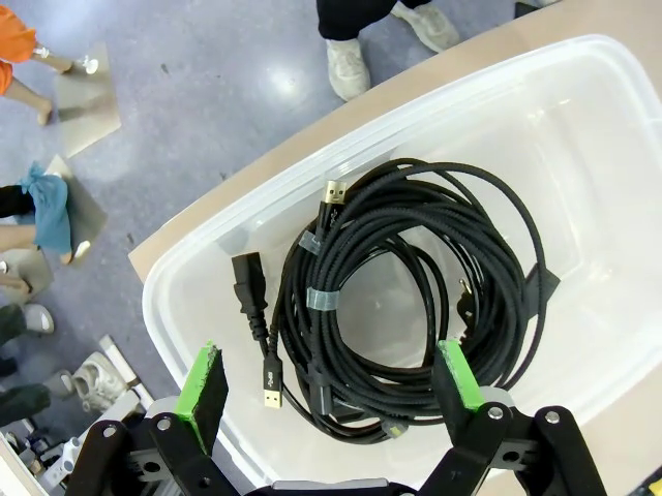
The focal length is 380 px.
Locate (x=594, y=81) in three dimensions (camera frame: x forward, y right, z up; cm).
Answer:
(17.5, 16.6, 10.9)

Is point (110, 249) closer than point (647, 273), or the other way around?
point (647, 273)

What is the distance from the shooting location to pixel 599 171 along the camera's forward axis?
22.9cm

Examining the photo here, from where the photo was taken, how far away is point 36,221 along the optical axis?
3.385 feet

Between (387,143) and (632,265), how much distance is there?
22.8 cm

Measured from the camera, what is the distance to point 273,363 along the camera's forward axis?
252 mm

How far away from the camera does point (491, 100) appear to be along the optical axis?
0.241 metres

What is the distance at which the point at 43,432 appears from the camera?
1.418 m

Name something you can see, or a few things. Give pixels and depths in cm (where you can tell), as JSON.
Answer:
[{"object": "clear plastic container", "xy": [580, 115]}, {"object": "gold-tipped connector", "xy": [333, 192]}, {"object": "chunky black plug", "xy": [248, 281], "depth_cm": 25.5}]

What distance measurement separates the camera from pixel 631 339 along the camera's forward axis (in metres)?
0.199

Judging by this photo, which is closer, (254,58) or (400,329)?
(400,329)

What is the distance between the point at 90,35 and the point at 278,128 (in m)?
0.938

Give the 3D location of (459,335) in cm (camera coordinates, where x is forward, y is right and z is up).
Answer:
(27.2, 9.9, -6.2)

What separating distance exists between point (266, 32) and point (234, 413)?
1212 millimetres

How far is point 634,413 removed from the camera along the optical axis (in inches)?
12.01

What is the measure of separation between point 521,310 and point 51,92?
1.736 metres

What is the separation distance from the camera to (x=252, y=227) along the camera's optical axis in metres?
0.241

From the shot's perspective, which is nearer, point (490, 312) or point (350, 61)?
point (490, 312)
